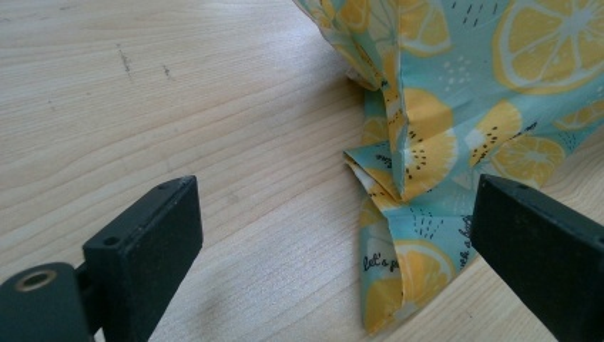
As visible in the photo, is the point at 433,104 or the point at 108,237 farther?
the point at 433,104

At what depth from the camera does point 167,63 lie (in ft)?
0.652

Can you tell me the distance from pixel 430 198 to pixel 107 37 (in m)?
0.226

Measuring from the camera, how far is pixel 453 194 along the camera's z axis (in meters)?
0.149

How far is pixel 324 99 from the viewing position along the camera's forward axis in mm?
196

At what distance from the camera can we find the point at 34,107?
0.168m

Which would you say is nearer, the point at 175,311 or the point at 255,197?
the point at 175,311

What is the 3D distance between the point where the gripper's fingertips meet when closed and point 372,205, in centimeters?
4.8

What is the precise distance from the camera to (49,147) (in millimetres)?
155

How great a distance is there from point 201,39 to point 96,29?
71mm

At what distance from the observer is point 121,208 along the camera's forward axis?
0.464ft

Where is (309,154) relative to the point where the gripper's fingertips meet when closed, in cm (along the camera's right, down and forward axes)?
(-0.5, -1.7, 5.7)

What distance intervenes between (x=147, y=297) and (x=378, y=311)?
89 mm

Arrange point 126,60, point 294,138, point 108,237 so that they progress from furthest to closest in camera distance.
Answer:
point 126,60 → point 294,138 → point 108,237

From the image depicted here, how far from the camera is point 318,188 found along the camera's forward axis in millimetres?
159

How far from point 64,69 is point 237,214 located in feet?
0.478

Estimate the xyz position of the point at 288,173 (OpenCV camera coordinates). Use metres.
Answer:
(-0.007, 0.001, 0.162)

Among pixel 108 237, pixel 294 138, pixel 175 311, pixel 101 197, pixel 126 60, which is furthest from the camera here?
pixel 126 60

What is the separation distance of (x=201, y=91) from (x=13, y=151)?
9.7 centimetres

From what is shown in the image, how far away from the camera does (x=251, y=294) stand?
0.417 ft

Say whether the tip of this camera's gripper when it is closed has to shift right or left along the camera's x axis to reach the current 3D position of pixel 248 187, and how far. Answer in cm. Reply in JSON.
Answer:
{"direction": "left", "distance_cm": 3.6}

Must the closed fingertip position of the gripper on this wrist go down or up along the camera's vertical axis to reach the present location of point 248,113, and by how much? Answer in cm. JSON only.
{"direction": "up", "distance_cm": 4.2}

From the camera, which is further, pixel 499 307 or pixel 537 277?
pixel 499 307

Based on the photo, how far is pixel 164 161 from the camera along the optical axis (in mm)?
158

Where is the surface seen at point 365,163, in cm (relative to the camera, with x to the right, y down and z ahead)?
(3.3, -0.4, 16.2)

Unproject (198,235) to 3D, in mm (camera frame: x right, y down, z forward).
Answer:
(-33, 20, 97)

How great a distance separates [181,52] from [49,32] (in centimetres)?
8.7
